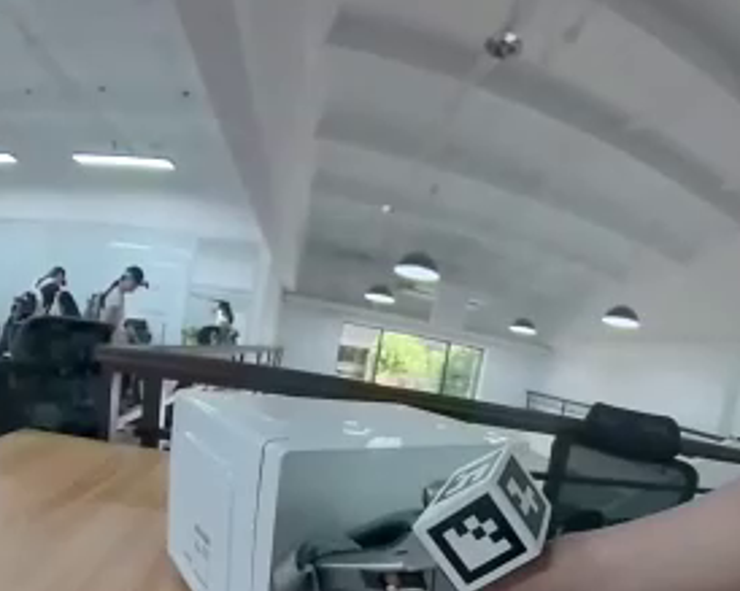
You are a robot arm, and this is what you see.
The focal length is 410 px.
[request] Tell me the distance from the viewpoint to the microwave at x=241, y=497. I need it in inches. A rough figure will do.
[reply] 14 inches
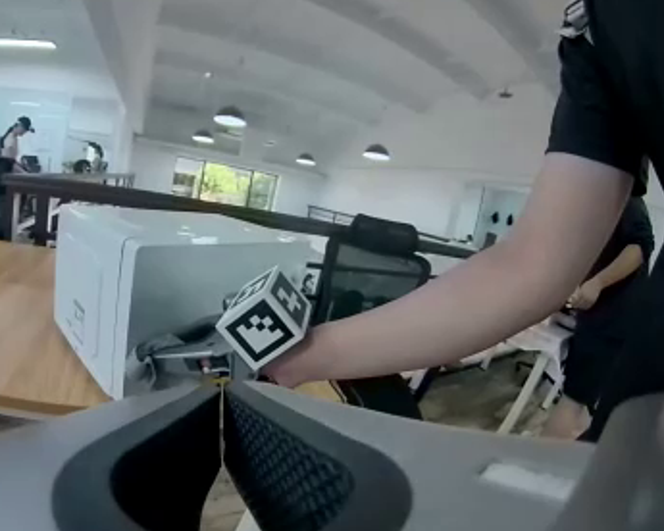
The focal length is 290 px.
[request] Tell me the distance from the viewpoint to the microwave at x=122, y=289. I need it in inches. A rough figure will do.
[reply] 11 inches
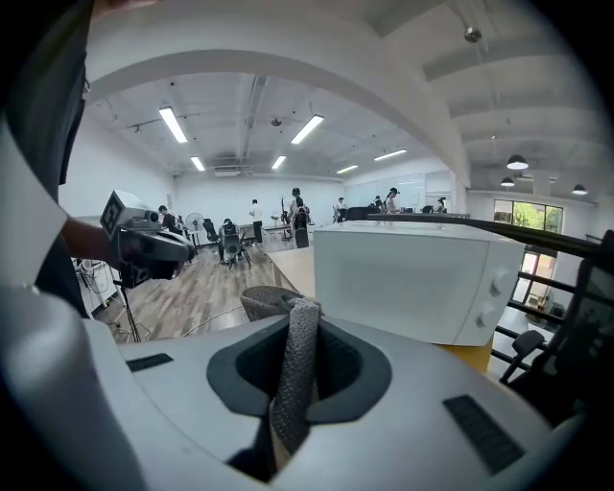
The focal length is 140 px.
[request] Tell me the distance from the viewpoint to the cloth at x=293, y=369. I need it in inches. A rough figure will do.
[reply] 3 inches
